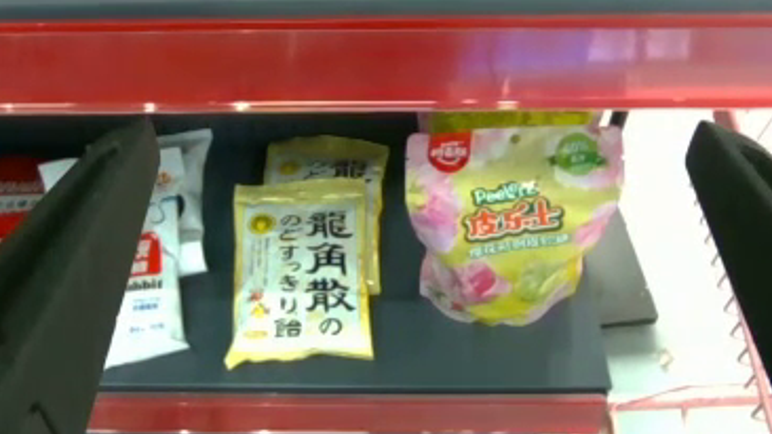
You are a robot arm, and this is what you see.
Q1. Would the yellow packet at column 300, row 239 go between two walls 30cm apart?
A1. yes

